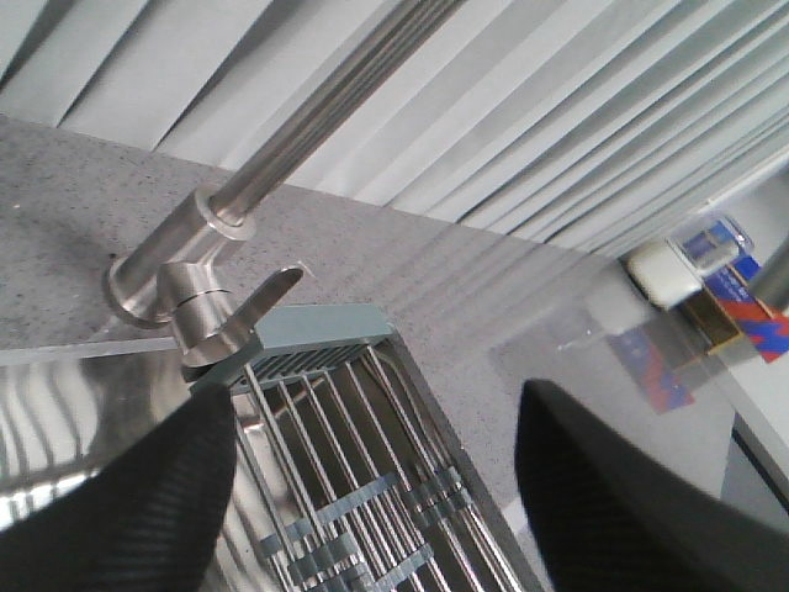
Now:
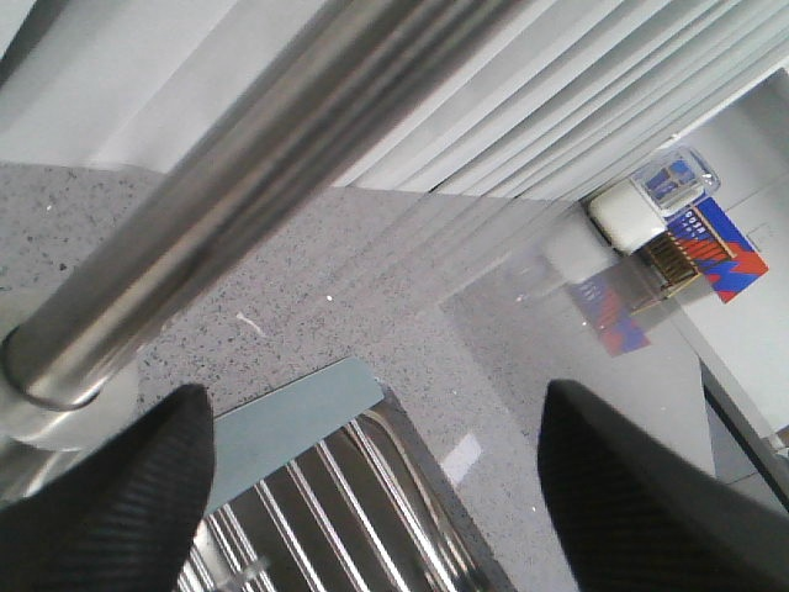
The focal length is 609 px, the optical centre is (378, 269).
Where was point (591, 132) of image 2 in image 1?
[599, 183]
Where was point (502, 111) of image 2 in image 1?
[507, 156]
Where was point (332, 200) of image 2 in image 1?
[375, 215]
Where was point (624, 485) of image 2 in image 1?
on the gripper
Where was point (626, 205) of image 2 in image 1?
[662, 263]
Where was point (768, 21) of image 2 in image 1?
[758, 95]
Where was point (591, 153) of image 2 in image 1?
[610, 205]
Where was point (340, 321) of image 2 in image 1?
[372, 289]
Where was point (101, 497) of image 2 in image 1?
on the gripper
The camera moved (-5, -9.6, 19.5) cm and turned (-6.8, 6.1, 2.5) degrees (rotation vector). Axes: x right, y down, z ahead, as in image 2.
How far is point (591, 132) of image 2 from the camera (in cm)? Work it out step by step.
Same point in image 1: (599, 183)
Lens distortion: small
Corrected for the turn = (599, 183) rotated by (6.8, -6.1, -2.5) degrees = (527, 103)
Shift in x = 527 - 591 = -64 px
Pixels from centre = 527 - 378 = 149 px
Depth = (focal length * move right - pixels from centre * move ahead) / shift = (609 * (-5) - 149 * 19.5) / (-64) = (-3045 - 2905.5) / (-64) = -5950.5 / (-64) = 93.0 cm
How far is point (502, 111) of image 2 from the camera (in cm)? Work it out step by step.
Same point in image 1: (507, 156)
Lens distortion: small
Corrected for the turn = (507, 156) rotated by (6.8, -6.1, -2.5) degrees = (437, 77)
Shift in x = 437 - 502 = -65 px
Pixels from centre = 437 - 378 = 59 px
Depth = (focal length * move right - pixels from centre * move ahead) / shift = (609 * (-5) - 59 * 19.5) / (-65) = (-3045 - 1150.5) / (-65) = -4195.5 / (-65) = 64.5 cm
